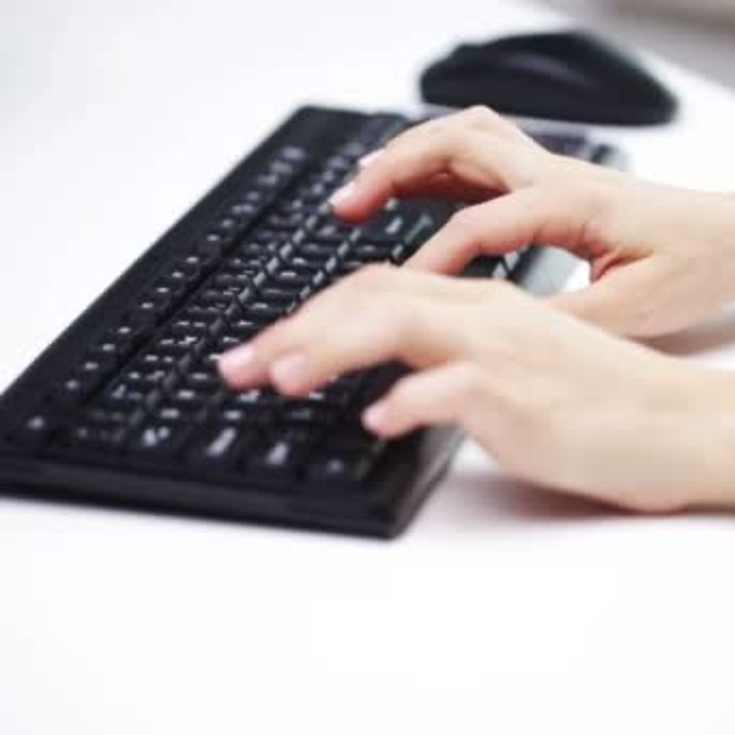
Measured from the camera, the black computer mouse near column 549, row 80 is 1.147 m away.
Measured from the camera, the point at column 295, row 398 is 0.814 m away.
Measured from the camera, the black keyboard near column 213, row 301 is 0.887 m away.
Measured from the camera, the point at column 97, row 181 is 1.091 m away.
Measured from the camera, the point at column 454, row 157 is 0.949 m away.
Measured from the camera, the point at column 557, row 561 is 0.768 m away.
